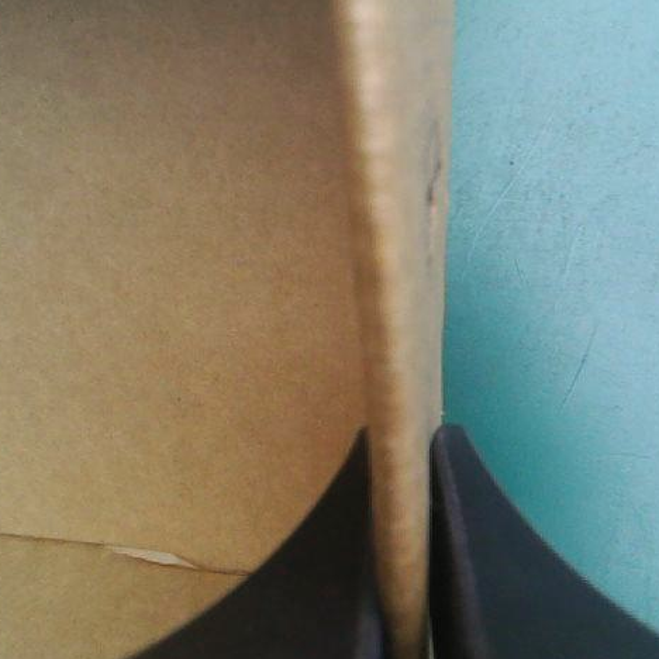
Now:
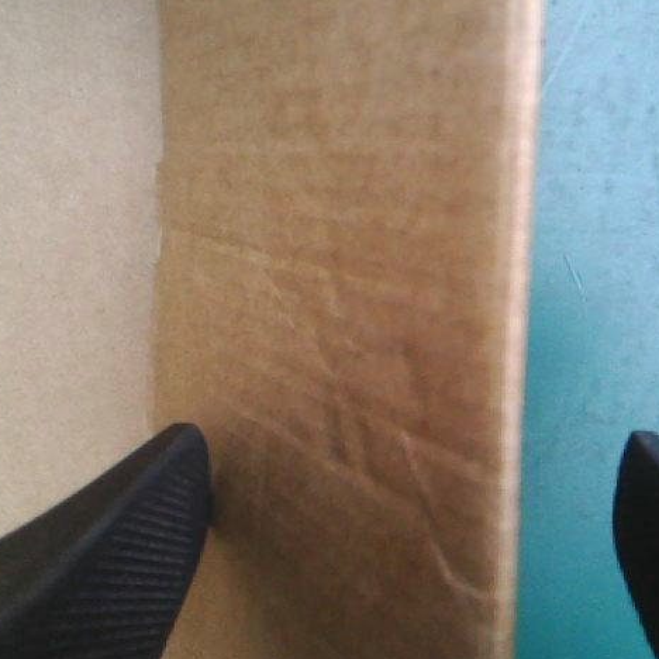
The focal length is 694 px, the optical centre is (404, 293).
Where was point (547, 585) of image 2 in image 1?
[492, 441]
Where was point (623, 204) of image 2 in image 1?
[545, 237]
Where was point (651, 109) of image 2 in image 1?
[561, 193]
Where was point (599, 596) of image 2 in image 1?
[521, 451]
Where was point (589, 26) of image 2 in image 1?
[533, 154]
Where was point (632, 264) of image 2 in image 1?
[549, 266]
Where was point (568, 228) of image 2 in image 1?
[517, 246]
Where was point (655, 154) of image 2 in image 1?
[562, 214]
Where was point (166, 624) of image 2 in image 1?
on the gripper
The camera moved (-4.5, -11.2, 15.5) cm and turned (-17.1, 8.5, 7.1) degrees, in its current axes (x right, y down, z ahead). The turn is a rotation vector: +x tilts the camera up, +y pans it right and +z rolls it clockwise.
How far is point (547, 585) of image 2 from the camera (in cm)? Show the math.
Same point in image 1: (492, 441)
Lens distortion: small
Corrected for the turn = (492, 441) rotated by (17.1, -8.5, -7.1) degrees = (392, 226)
Disparity in y = 226 − 585 = -359 px
Pixels from centre = 226 − 293 = -67 px
Depth = (focal length × move down − pixels from centre × move ahead) ÷ disparity = (694 × (-11.2) − (-67) × 15.5) ÷ (-359) = (-7772.8 − (-1038.5)) ÷ (-359) = -6734.3 ÷ (-359) = 18.8 cm
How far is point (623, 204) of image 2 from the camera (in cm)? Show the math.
Same point in image 1: (545, 237)
Lens distortion: small
Corrected for the turn = (545, 237) rotated by (17.1, -8.5, -7.1) degrees = (424, 8)
Disparity in x = 424 − 623 = -199 px
Pixels from centre = 424 − 404 = 20 px
Depth = (focal length × move right − pixels from centre × move ahead) ÷ disparity = (694 × (-4.5) − 20 × 15.5) ÷ (-199) = (-3123 − 310) ÷ (-199) = -3433 ÷ (-199) = 17.3 cm
